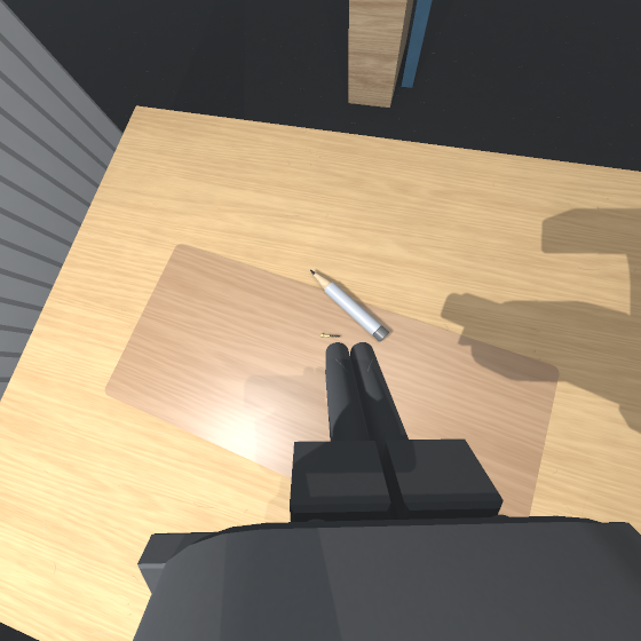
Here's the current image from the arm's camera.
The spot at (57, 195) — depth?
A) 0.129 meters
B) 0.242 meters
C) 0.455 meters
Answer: C
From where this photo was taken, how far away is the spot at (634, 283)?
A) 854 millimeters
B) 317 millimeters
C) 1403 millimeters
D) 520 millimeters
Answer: B
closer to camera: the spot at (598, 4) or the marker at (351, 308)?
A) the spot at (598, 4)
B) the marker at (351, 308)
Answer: B
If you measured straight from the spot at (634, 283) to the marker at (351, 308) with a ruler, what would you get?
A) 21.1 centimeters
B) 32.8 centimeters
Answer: B
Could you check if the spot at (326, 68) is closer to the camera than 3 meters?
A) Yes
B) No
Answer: A
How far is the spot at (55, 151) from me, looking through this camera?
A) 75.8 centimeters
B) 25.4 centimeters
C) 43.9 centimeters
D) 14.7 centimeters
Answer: C
